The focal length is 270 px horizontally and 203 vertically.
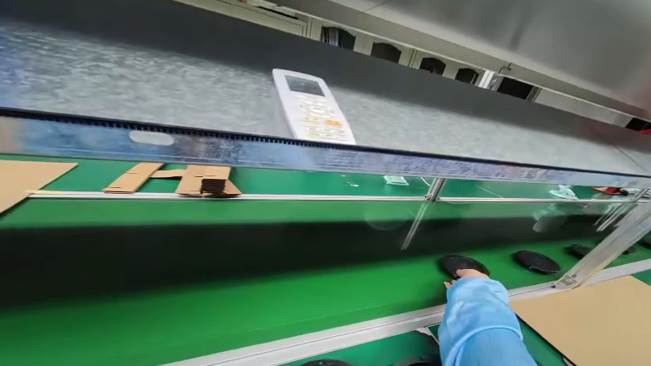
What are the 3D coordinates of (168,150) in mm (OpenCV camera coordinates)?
(-95, -24, 195)

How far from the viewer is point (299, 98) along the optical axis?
10.59 inches

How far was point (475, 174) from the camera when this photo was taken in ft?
0.891

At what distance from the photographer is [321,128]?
230 millimetres

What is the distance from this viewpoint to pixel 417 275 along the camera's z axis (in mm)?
591

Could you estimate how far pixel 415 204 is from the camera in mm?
1178

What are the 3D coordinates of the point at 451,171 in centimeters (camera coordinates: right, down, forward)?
(12.8, -1.5, 26.1)

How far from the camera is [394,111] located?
0.354m

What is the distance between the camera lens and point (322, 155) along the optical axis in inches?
8.55

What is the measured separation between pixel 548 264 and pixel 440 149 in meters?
0.680

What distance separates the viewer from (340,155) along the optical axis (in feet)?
0.723

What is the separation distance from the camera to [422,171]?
0.250 metres

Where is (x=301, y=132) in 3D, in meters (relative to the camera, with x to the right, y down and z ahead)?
(-0.016, -0.049, 0.226)
